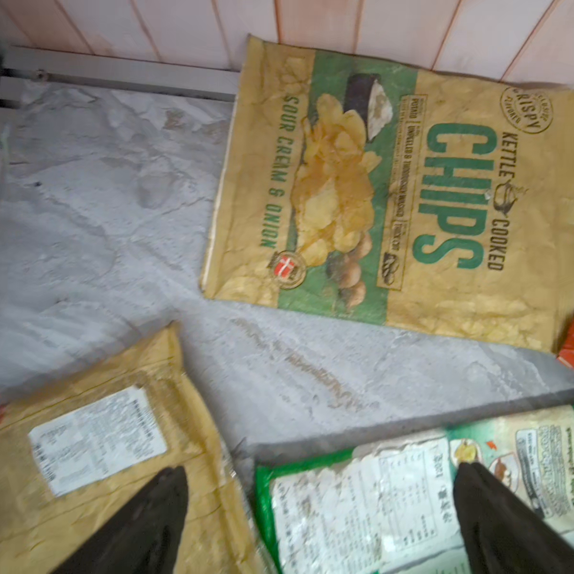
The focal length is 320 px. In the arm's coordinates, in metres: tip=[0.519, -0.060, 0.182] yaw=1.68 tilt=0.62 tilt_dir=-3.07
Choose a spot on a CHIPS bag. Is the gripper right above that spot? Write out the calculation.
CHIPS bag: at (397, 208)
Spot straight below the gripper: (315, 392)
Gap right in the picture: about 0.069 m
Gap up in the picture: about 0.140 m
Picture right, in the arm's axes = (cos(yaw), sin(yaw)) = (cos(1.68), sin(1.68)) = (-0.109, 0.994)
Picture up, in the arm's axes = (-sin(yaw), cos(yaw)) = (-0.994, -0.109)
Move = gap right * picture right + gap up * picture up = 0.069 * (-0.109, 0.994) + 0.140 * (-0.994, -0.109) = (-0.147, 0.053) m
New position = tip + move = (0.519, -0.060) + (-0.147, 0.053) = (0.372, -0.007) m
Length of the move = sqrt((-0.147)^2 + 0.053^2) = 0.156 m
Lined up (within 0.02 m)? 0.156 >= 0.02, so no
